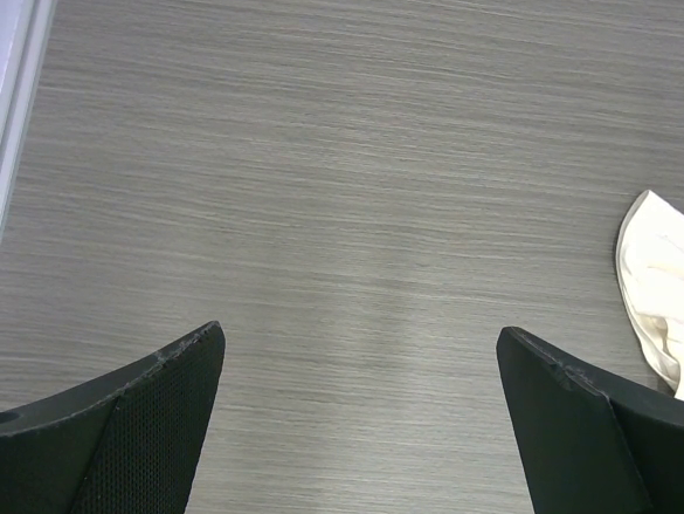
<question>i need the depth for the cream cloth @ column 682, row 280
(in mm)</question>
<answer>368 millimetres.</answer>
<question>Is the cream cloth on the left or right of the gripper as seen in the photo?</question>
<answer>Right.</answer>
